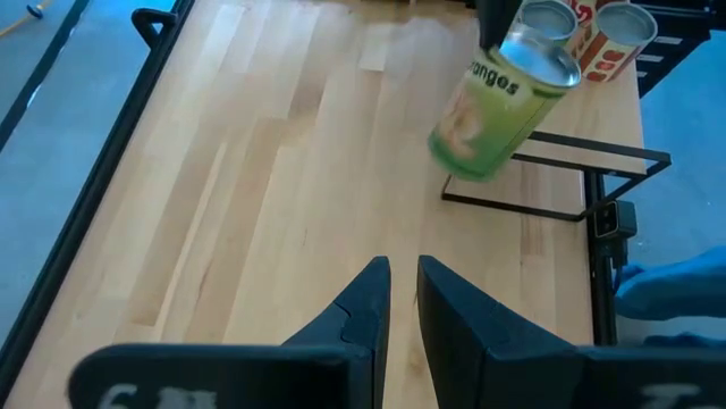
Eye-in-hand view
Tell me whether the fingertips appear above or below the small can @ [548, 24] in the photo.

Below.

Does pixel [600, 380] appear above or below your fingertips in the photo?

Below.

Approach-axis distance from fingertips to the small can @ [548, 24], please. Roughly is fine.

About 14 in.

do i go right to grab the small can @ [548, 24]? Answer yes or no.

Yes.

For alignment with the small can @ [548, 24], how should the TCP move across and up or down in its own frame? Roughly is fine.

Right: 8 in, up: 4 in.

